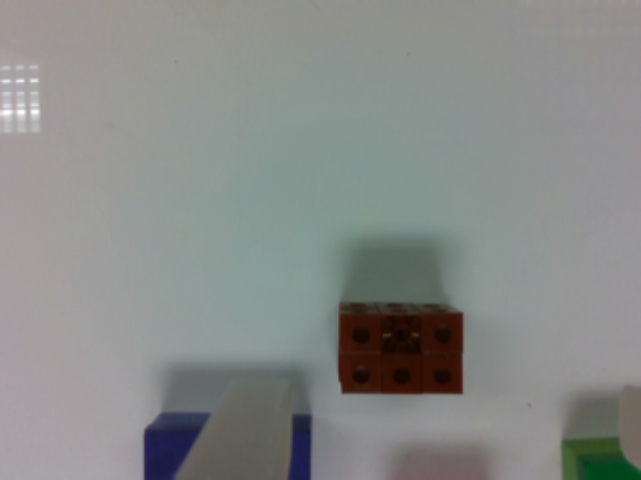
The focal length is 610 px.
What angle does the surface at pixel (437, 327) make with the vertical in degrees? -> 84
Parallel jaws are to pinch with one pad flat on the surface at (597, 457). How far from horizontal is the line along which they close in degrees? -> 2
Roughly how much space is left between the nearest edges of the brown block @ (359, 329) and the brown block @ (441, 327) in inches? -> 0.7
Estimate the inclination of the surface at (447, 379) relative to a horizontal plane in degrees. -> 1
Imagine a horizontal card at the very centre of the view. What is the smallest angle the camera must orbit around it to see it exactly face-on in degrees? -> 3
